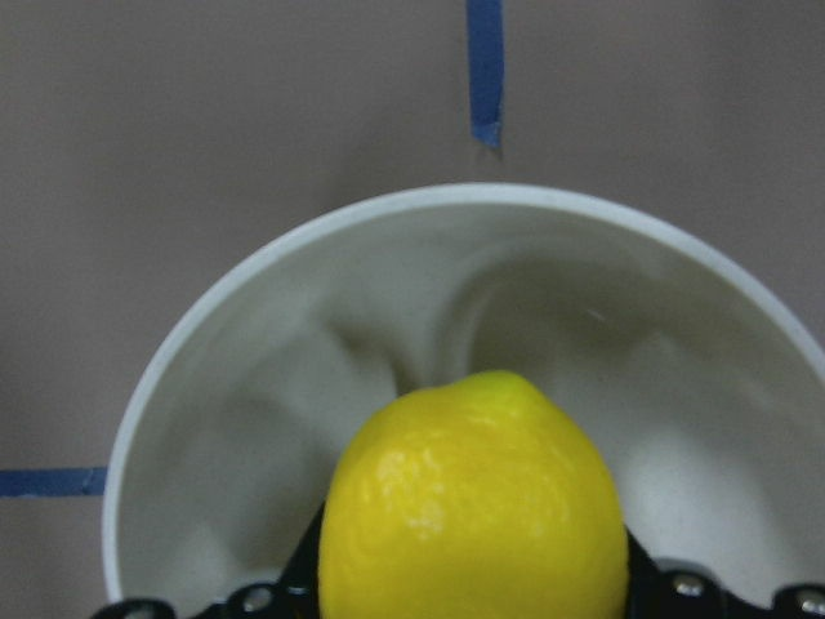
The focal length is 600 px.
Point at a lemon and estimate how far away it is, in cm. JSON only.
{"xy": [473, 502], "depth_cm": 12.0}
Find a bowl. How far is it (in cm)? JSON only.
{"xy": [679, 364], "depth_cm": 17.7}
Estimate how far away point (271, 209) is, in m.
0.179
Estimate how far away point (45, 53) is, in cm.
17.6
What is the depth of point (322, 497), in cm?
18.5
